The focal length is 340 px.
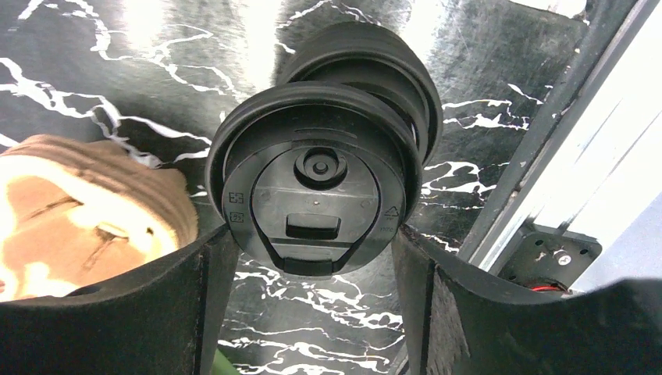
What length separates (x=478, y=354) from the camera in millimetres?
65

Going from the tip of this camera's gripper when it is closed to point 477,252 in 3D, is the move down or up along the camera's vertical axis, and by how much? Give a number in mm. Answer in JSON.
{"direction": "down", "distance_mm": 34}

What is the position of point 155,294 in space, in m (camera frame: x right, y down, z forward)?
(-0.040, 0.024, 0.077)

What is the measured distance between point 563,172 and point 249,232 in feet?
0.73

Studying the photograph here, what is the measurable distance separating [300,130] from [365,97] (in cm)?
2.6

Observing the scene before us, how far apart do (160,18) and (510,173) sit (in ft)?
0.80

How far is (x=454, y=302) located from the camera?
7.7 cm

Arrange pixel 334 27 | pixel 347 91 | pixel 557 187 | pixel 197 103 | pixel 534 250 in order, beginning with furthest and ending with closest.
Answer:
pixel 534 250 → pixel 557 187 → pixel 197 103 → pixel 334 27 → pixel 347 91

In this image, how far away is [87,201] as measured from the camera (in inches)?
6.56

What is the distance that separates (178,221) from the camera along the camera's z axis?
0.18m

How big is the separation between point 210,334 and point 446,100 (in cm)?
17.9

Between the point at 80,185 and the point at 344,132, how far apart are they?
13.4 cm

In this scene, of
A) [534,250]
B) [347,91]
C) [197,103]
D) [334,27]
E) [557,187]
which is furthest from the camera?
[534,250]

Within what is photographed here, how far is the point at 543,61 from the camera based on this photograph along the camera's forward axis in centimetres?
19.4

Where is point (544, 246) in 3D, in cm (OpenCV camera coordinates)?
(16.8, 4.4, 26.5)

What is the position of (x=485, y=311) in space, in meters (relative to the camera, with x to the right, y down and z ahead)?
(0.029, 0.022, 0.063)

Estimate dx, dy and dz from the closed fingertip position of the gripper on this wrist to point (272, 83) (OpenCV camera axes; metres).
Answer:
(-0.027, -0.082, 0.052)

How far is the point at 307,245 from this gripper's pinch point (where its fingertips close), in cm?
1.0

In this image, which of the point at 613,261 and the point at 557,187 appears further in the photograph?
the point at 613,261

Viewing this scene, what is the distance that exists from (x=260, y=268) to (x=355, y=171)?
194 millimetres

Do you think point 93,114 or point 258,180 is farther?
point 93,114

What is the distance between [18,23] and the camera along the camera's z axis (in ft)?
0.60

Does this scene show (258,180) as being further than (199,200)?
No

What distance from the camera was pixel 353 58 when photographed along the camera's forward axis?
147 mm

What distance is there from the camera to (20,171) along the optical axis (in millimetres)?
156

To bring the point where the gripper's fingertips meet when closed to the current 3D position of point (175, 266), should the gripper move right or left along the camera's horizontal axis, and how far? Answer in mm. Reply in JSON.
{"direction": "left", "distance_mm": 35}

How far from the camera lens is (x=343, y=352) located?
35.3 cm
